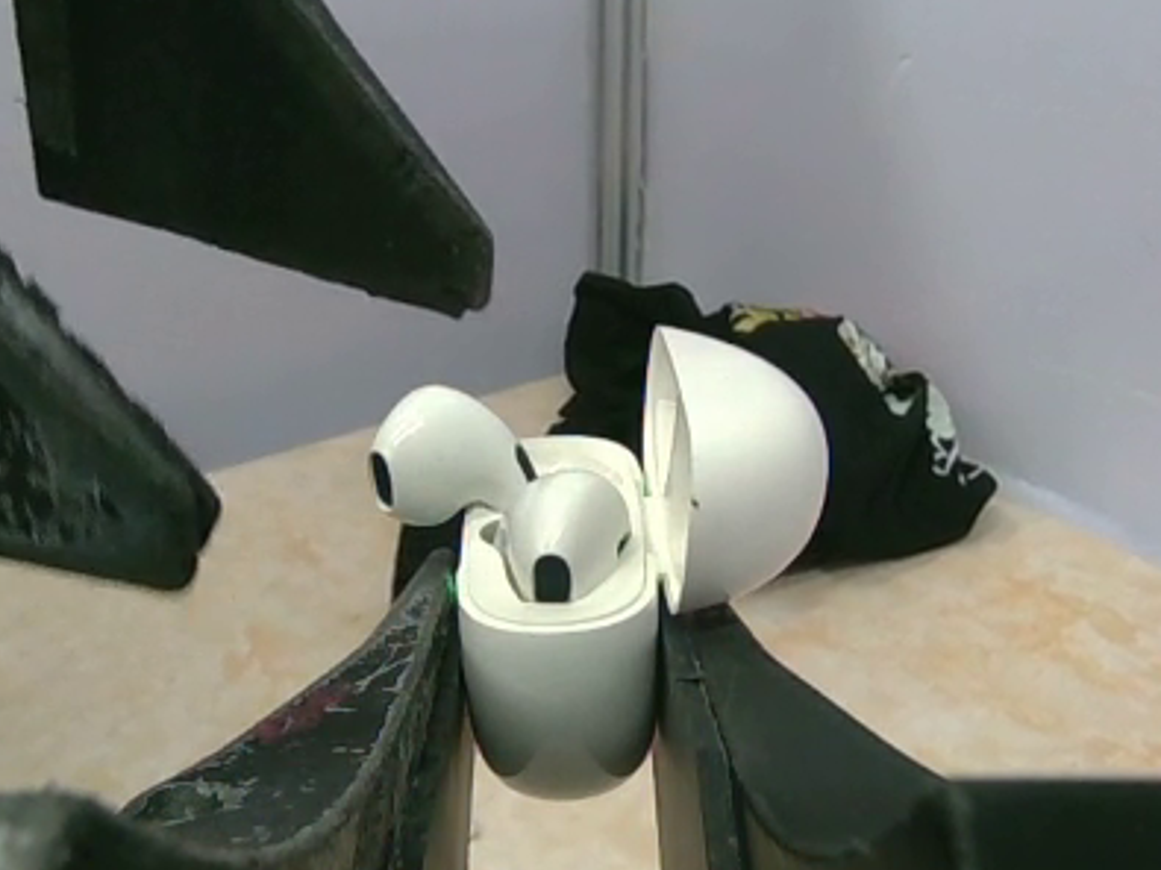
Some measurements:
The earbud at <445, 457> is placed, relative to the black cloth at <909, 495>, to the left in this shot.
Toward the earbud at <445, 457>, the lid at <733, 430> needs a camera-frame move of 3.0 cm to the left, 0.3 cm down and 1.1 cm forward.
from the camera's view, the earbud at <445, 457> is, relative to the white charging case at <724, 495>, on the left.
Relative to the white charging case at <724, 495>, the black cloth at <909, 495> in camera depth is farther.
